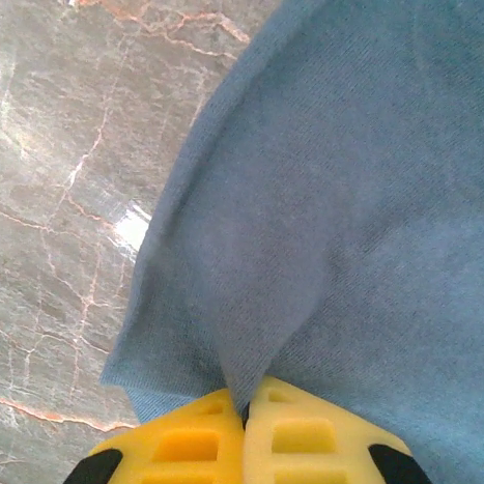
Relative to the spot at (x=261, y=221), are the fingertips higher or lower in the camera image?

Lower.

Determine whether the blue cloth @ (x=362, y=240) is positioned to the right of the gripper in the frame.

Yes.

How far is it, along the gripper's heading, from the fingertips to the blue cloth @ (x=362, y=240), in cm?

1.8 cm.

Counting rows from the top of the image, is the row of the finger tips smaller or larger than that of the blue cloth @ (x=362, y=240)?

Larger.

